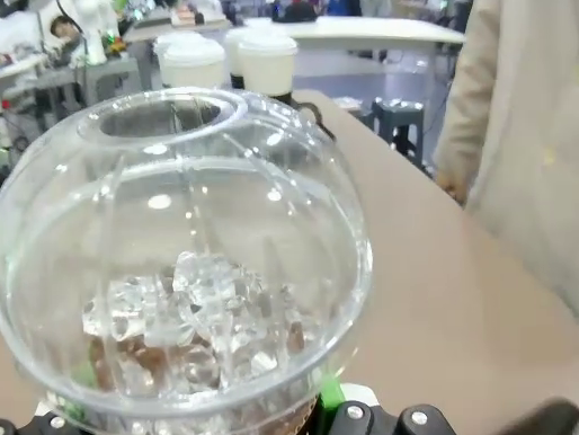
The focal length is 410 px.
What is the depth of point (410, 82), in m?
3.990
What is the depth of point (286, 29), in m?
1.784
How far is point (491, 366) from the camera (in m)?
0.294
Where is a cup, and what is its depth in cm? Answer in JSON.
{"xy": [268, 54], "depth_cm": 56.8}
